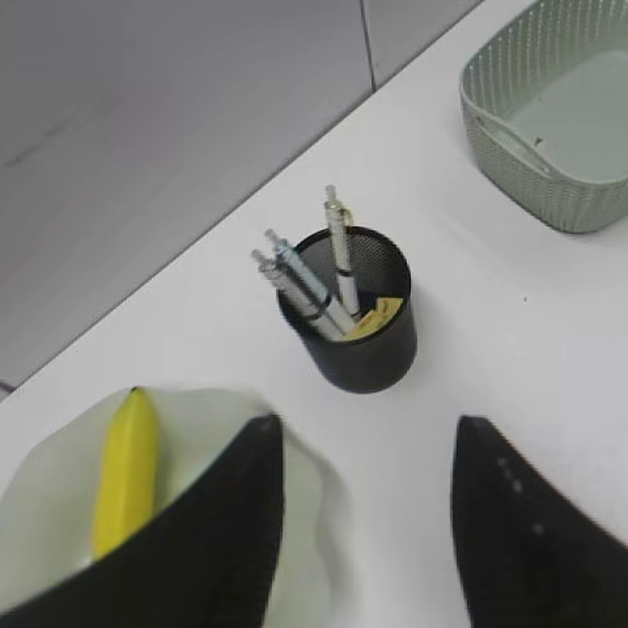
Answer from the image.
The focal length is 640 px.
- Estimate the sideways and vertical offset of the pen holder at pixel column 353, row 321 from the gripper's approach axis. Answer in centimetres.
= 0.3 left, 9.5 down
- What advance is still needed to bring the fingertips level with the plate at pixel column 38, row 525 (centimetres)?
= 23.3
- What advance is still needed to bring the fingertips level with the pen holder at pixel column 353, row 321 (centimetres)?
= 27.8
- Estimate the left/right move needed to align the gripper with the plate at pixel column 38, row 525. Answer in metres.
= 0.205 left
